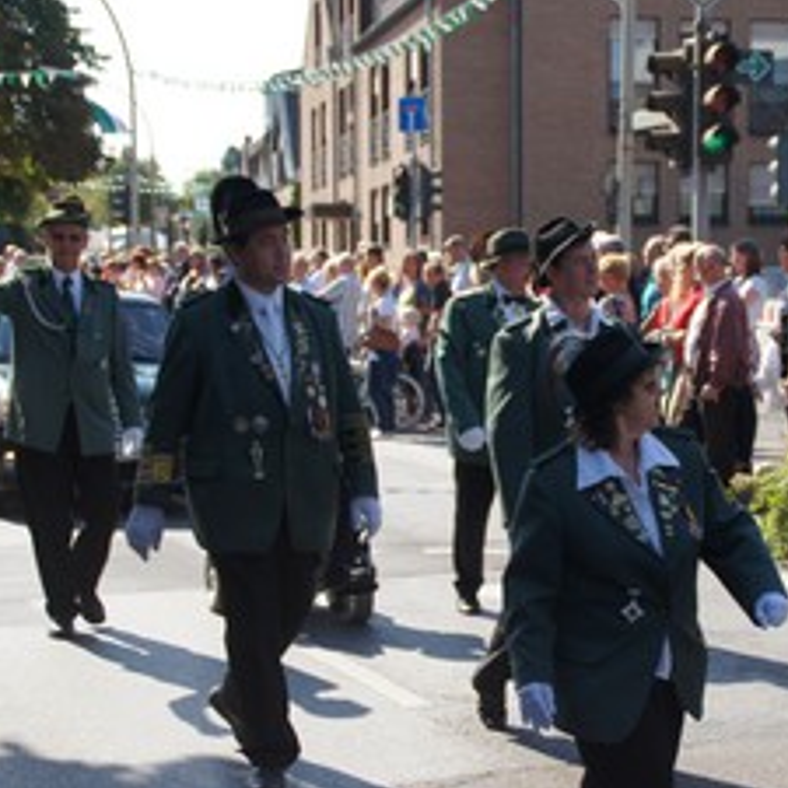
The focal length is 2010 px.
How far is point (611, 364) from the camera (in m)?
4.889
